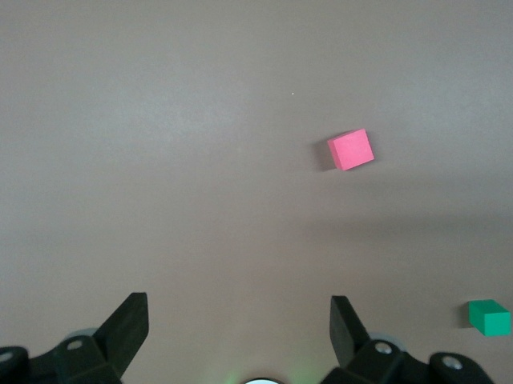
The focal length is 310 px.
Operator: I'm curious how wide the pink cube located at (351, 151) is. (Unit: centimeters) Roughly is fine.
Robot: My estimate is 7 centimeters.
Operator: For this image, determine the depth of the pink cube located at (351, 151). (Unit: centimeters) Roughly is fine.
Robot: I'd say 56 centimeters.
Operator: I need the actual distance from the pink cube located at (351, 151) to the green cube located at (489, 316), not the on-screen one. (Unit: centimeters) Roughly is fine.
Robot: About 44 centimeters.
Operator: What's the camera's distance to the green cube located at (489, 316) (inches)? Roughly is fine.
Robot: 24 inches, roughly.
